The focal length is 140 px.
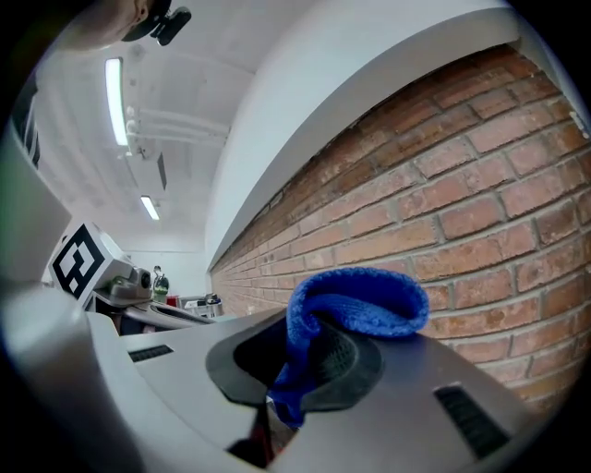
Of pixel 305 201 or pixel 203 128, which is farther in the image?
pixel 203 128

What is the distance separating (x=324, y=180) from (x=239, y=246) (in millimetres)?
892

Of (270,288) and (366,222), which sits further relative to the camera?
(270,288)

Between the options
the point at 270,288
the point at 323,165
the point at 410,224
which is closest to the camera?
the point at 410,224

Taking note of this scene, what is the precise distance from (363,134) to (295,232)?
14.73 inches

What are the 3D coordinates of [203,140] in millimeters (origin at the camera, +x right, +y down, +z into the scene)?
(-1009, -1042, 1157)

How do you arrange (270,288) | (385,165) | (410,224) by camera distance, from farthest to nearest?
(270,288), (385,165), (410,224)

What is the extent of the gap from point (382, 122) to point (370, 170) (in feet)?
0.444

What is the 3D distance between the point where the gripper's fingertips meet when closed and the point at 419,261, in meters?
0.256

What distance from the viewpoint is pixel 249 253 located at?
874 mm

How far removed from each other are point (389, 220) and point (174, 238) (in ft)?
14.550

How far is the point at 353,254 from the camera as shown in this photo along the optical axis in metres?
0.324

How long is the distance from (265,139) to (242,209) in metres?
0.295

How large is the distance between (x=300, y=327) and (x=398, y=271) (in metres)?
0.254

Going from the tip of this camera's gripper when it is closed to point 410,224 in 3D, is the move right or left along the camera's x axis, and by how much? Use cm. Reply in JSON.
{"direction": "right", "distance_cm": 22.6}

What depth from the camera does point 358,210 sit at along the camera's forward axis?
318 millimetres

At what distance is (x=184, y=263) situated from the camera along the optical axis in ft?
10.120

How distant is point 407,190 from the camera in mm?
229

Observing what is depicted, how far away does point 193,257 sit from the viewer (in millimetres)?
3256

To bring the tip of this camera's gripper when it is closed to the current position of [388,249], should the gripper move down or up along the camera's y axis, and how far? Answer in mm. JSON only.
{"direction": "up", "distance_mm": 27}

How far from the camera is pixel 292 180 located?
538 mm

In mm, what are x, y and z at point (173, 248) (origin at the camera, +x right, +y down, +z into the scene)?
(-3257, 301, 2943)

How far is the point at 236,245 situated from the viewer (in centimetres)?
113.2

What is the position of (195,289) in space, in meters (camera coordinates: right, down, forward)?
(-2.708, 1.385, 3.097)

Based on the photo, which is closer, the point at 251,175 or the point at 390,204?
the point at 390,204

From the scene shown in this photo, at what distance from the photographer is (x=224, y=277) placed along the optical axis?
1.535 meters

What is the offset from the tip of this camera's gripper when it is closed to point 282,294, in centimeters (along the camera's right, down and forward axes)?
(-5.7, 18.5, 45.1)
